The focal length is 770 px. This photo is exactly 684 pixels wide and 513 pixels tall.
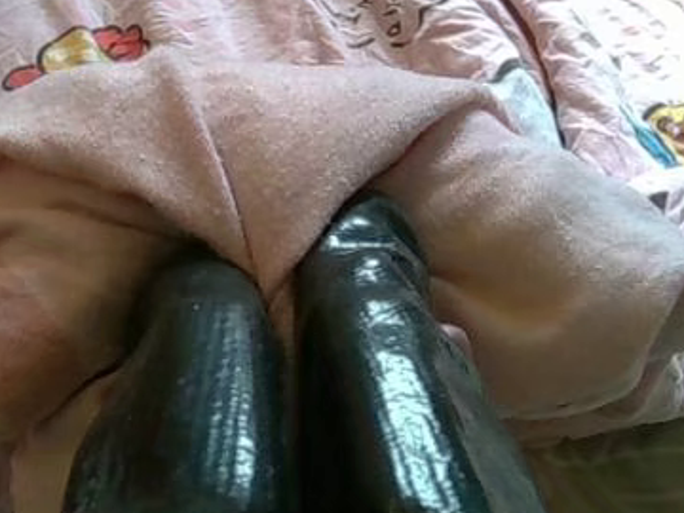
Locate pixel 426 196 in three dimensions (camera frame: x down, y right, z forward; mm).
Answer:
(-8, 11, 106)

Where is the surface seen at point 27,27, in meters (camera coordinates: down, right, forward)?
(-0.164, -0.225, 0.520)

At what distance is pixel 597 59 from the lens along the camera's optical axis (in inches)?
19.81

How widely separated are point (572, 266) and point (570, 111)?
40.8 cm

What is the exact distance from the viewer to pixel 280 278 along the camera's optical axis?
0.083m

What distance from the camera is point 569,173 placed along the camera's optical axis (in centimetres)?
11.3

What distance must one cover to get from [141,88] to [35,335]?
35 millimetres

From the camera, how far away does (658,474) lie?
1.189 feet

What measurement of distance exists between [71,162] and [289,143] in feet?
0.090

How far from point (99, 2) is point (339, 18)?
0.178 metres

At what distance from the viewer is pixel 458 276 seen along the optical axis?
0.350 ft

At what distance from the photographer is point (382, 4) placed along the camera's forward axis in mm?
564

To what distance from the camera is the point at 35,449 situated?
0.095 m

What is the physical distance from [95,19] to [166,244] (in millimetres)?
502

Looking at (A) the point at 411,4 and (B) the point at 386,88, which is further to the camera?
(A) the point at 411,4

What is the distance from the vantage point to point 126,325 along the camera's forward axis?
91mm

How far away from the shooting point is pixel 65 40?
0.519m

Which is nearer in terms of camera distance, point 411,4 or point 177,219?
point 177,219

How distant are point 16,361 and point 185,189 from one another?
1.20 inches

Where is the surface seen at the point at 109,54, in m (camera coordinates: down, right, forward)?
(-0.142, -0.165, 0.520)
